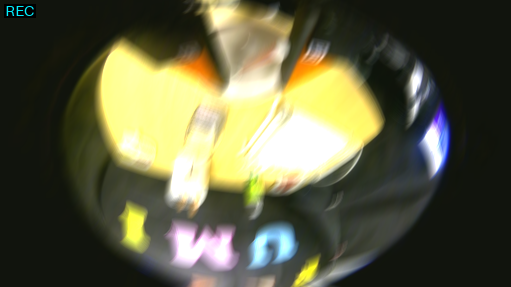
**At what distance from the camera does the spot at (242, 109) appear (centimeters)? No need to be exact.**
30 centimetres

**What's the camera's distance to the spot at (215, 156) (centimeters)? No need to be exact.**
44 centimetres

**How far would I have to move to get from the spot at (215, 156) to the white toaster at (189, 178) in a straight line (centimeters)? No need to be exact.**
13 centimetres

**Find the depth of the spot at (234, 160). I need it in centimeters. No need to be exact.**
47 centimetres

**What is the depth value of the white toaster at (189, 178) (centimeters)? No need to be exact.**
34 centimetres

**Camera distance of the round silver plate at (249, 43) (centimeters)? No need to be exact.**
17 centimetres

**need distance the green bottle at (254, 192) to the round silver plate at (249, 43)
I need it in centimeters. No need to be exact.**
53 centimetres

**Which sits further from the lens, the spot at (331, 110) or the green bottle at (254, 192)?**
the green bottle at (254, 192)

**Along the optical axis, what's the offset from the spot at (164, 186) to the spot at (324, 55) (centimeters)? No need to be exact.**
-49 centimetres

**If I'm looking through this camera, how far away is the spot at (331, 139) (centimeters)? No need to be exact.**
41 centimetres

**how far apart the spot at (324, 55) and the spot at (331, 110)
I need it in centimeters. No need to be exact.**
31 centimetres

